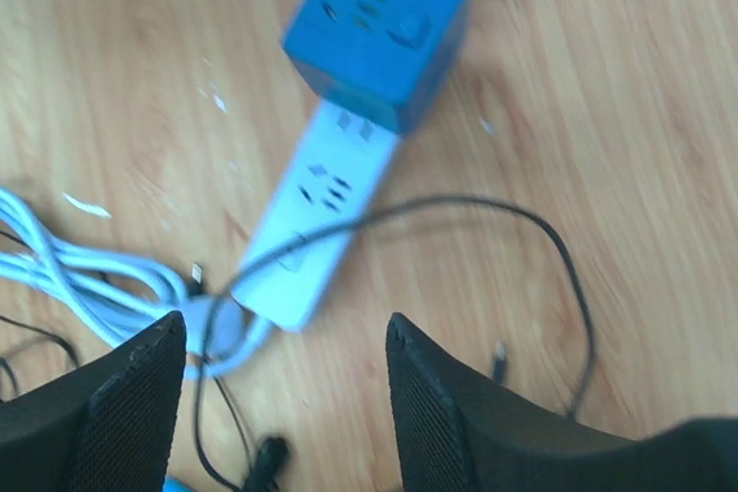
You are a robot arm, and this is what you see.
Input: Gripper needs to go left or right to reach the cube located at (379,29)?
Output: right
Input: The cube located at (379,29) — how far ahead of the fingertips along the approach axis in cm? Digits only.
Output: 13.0
